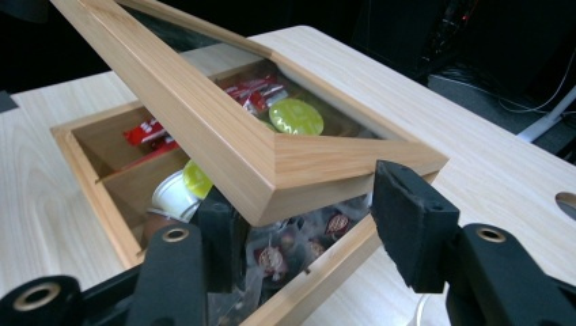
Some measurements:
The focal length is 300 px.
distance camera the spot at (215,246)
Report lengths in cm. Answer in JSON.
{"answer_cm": 6.9}
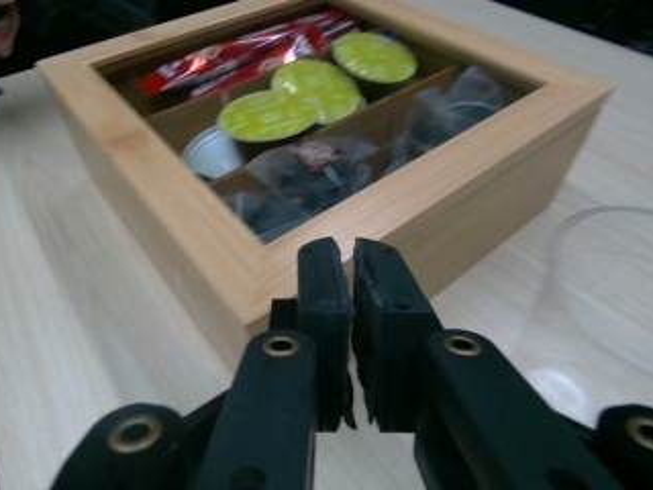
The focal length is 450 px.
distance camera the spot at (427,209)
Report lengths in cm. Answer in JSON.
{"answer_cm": 17.5}
